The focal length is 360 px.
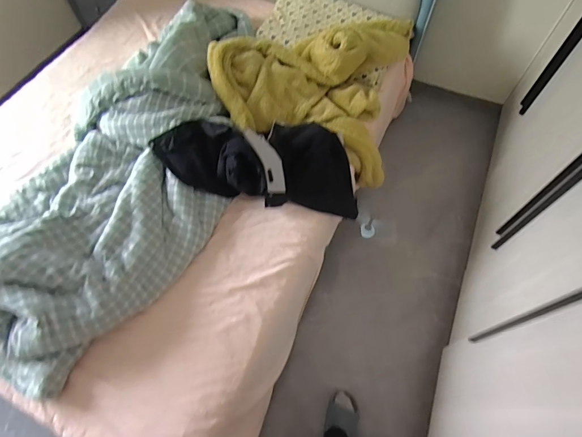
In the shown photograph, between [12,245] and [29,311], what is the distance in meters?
0.19

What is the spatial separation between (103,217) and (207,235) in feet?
1.05

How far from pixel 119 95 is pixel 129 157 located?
0.21m

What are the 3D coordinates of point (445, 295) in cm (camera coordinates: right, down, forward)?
(70.3, 35.1, 161.8)

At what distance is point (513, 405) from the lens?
2.819 ft

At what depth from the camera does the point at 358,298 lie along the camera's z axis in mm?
1684

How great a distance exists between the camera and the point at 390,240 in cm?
180.9

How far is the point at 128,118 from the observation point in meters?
1.24

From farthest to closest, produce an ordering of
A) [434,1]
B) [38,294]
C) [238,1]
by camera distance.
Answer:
[238,1] > [434,1] > [38,294]

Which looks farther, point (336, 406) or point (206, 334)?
point (336, 406)

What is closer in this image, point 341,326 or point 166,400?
point 166,400

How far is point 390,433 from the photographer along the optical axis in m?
1.36

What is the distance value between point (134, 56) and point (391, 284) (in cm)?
146.4

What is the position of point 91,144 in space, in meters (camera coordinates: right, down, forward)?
(-0.694, -0.260, 1.243)

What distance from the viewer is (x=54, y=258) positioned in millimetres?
976

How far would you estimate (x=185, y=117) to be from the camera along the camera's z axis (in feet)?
4.11

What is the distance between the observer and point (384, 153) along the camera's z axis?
6.135 ft

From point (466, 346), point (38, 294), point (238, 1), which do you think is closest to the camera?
point (38, 294)

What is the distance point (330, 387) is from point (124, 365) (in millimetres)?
852

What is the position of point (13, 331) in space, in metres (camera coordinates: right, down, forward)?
(-0.752, 0.306, 0.964)

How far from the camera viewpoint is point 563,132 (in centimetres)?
109.8

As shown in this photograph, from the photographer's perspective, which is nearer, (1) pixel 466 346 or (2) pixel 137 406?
(2) pixel 137 406

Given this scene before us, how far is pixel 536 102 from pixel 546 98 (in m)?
0.08
